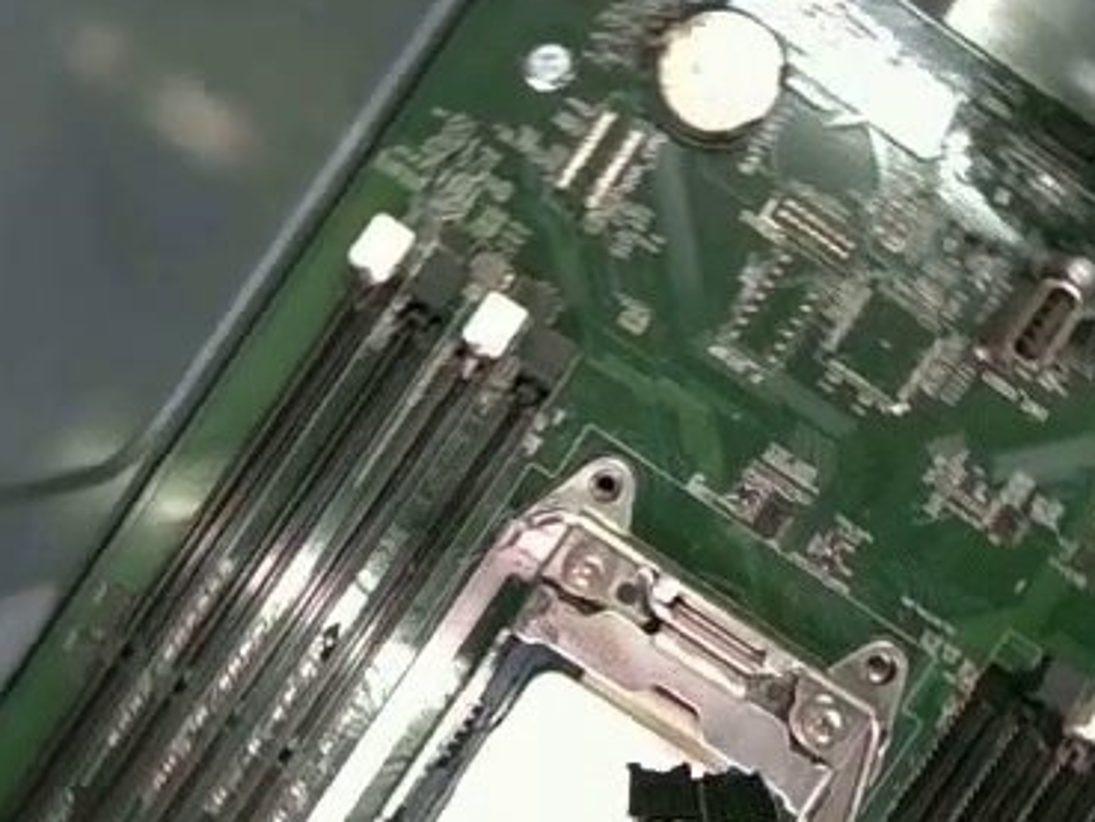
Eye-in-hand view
Input: how wide would u say the coin battery at (719, 72) is
Output: 20 millimeters.
Input: what depth is the coin battery at (719, 72) at
Output: 191 millimeters.
Input: What's the distance from my viewpoint to the cpu at (547, 787)?
Output: 190 millimeters.
